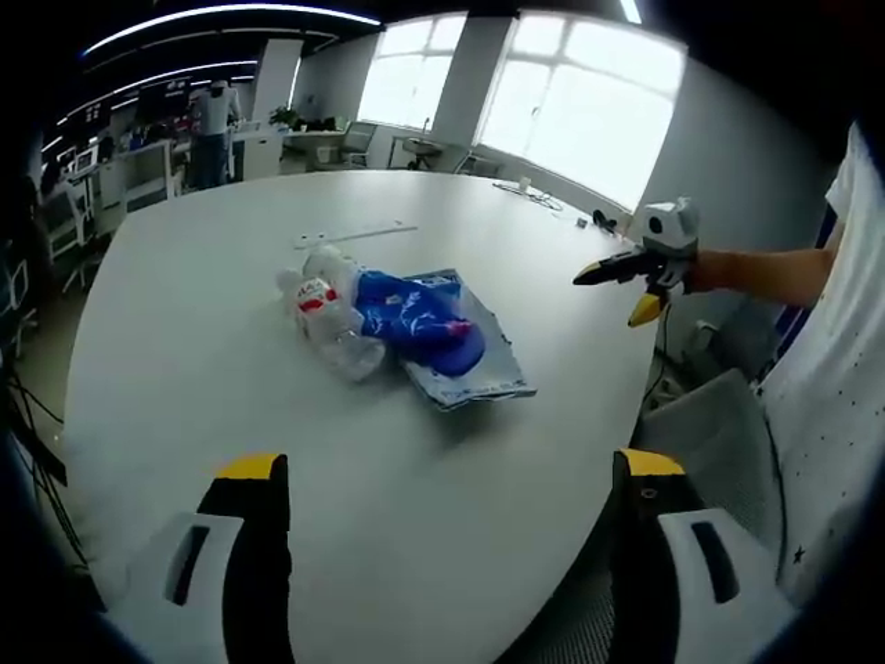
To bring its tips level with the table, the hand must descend 11.8 centimeters.
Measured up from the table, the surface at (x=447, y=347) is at 3.3 centimeters.
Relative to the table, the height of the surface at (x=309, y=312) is 4.6 centimeters.
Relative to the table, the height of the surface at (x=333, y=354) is 1.6 centimeters.
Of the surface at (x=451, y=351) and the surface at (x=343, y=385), the surface at (x=451, y=351) is higher.
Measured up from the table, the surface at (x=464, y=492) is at 0.0 centimeters.
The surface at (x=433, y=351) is 3.1 centimeters above the table.
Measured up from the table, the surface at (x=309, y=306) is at 5.0 centimeters.
